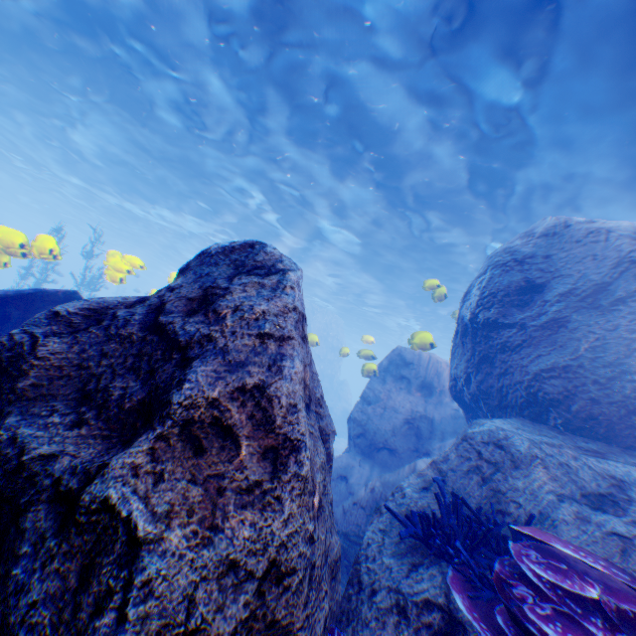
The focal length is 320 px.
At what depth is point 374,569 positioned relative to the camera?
8.91ft

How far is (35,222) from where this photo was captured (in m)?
53.3

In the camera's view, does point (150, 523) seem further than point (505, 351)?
No

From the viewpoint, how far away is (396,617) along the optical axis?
232cm

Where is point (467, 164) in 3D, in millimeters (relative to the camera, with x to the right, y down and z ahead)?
(4993, -5126, 10617)

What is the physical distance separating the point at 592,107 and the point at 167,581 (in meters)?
11.5

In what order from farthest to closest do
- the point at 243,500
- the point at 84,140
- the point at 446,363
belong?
the point at 84,140, the point at 446,363, the point at 243,500

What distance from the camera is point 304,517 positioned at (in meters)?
1.72

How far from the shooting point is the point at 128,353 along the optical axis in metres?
1.91

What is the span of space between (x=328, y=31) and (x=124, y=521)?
10814 millimetres

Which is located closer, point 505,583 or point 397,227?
point 505,583

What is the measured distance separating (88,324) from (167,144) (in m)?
17.7

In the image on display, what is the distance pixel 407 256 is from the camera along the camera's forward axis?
1822 centimetres

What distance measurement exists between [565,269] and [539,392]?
6.21 ft

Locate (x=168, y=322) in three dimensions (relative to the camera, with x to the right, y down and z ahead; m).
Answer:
(-0.93, 0.03, 1.97)

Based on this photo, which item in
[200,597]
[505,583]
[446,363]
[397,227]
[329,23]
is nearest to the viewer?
[200,597]

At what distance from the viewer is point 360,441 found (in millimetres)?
9336

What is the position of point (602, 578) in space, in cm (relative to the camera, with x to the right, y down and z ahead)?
(172, 157, 192)

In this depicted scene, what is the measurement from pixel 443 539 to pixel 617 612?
111 cm

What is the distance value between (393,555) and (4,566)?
2.71 m

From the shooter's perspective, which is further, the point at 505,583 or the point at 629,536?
the point at 629,536

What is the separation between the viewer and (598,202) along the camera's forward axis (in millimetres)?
10188

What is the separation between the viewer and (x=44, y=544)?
118cm
